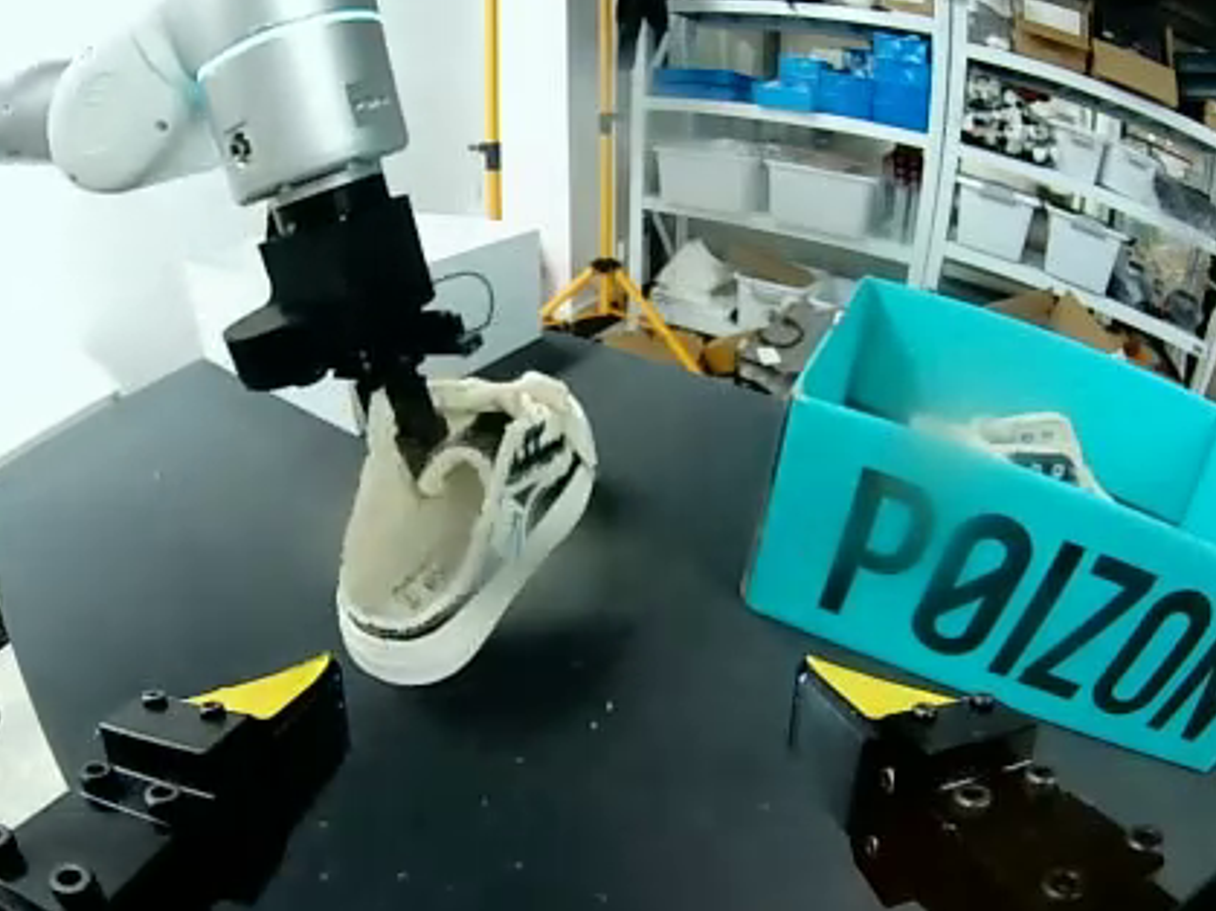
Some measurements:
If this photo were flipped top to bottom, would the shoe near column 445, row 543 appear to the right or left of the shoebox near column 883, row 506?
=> Left
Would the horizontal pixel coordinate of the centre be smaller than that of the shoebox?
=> Yes
